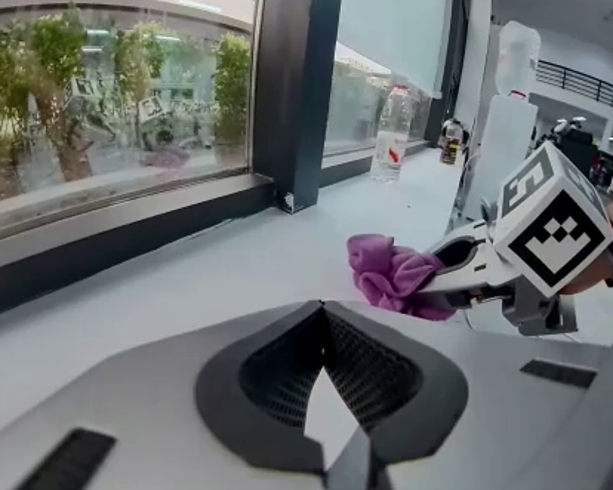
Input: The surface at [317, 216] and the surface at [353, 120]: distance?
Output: Just about 44.0 cm.
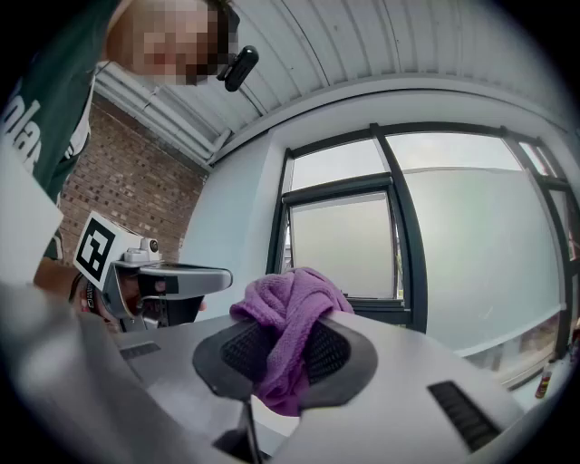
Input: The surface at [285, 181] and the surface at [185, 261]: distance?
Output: Just about 128.3 cm.
